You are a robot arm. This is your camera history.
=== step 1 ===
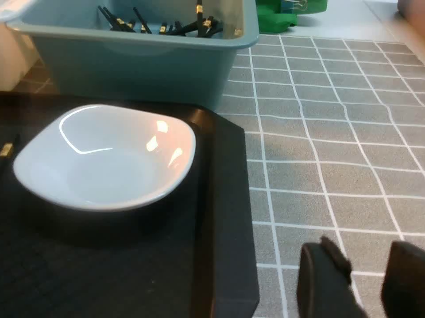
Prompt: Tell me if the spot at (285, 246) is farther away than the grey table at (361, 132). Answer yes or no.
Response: No

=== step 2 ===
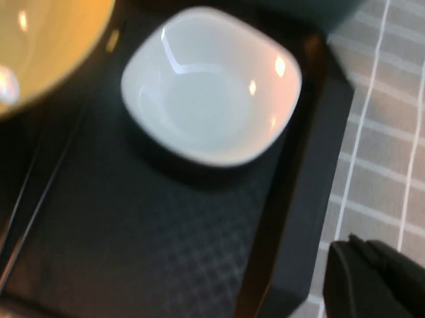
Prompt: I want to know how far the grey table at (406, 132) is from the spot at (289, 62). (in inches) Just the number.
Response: 5.2

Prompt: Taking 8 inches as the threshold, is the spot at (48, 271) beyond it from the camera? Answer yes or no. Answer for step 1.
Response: Yes

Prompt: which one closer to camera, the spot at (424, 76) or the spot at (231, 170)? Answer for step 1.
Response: spot at (231, 170)

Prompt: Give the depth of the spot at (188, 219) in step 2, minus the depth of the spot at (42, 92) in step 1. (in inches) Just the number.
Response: -6.4

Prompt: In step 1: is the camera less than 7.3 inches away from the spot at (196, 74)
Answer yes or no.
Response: No

